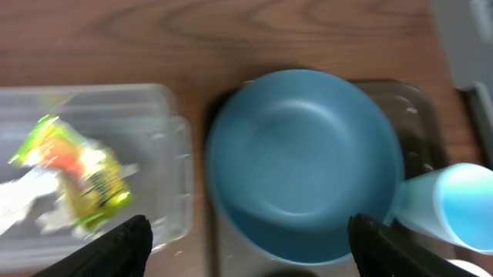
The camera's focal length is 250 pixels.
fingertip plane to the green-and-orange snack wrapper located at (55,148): 14.0 cm.
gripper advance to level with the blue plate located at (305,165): 18.7 cm.
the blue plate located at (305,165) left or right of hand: Right.
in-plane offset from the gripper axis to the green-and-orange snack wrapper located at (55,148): Left by 18.6 cm, down by 4.2 cm.
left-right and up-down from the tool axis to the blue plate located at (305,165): Right by 6.9 cm, down by 9.0 cm.
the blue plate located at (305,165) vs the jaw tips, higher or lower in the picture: Higher.
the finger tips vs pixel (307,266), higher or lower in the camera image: Higher.
